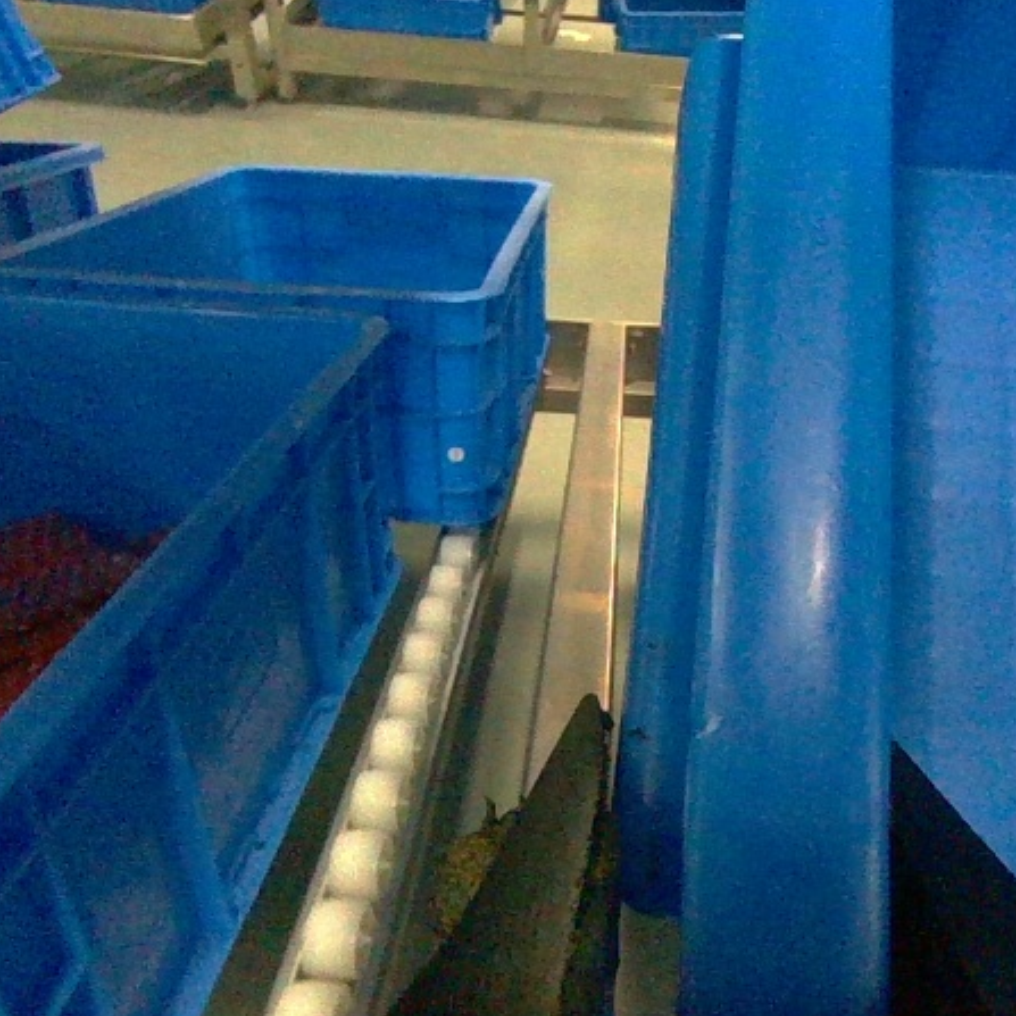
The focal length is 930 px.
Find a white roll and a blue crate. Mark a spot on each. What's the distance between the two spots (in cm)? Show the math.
White roll: pixel (337, 946), depth: about 37.8 cm
Blue crate: pixel (80, 873), depth: about 26.1 cm
Difference in the image plane: about 8.2 cm
Depth difference = 37.8 - 26.1 = 11.7 cm
Total distance = sqrt(difference in the image plane^2 + depth difference^2) = sqrt(8.2^2 + 11.7^2) = 14.3 cm
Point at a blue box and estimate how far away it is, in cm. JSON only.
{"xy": [328, 237], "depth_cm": 96.5}
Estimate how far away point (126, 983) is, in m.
0.296
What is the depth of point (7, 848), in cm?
22.6
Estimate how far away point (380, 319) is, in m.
0.531
